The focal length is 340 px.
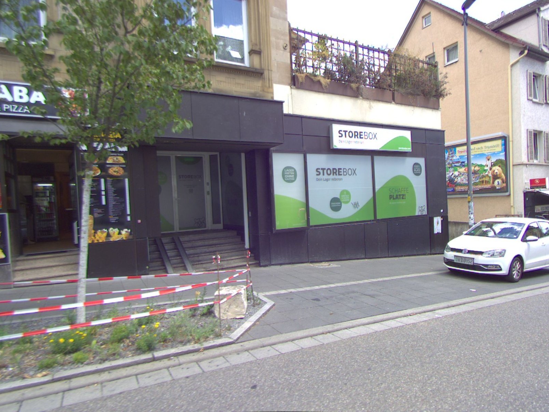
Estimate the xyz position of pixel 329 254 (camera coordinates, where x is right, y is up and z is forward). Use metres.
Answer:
(1.68, -1.42, 10.24)

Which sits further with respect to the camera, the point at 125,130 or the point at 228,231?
the point at 228,231

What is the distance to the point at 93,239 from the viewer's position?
285 inches

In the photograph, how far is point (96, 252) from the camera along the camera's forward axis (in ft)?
23.9

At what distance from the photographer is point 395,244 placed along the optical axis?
11607mm

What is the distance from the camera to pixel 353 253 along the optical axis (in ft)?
35.2

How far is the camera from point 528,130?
56.6ft

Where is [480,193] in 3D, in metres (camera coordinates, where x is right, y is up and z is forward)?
(11.11, 0.63, 17.88)

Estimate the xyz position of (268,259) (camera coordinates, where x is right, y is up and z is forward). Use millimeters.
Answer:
(-161, -1413, 9248)

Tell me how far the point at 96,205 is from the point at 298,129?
5464mm

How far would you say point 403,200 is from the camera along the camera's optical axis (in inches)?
471

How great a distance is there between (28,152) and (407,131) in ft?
41.0

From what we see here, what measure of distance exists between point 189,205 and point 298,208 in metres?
3.92

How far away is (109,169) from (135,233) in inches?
56.5

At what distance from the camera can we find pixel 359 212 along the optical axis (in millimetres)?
10916

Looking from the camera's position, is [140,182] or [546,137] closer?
[140,182]

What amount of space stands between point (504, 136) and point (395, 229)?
9753 millimetres

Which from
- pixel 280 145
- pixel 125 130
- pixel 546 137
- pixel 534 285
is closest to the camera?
pixel 125 130

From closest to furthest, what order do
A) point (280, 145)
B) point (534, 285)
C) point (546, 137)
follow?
point (534, 285), point (280, 145), point (546, 137)

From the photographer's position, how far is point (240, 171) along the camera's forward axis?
9.69 metres

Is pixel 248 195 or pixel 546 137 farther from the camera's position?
pixel 546 137

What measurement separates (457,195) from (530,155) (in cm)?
391

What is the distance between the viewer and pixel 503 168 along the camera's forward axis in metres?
16.6
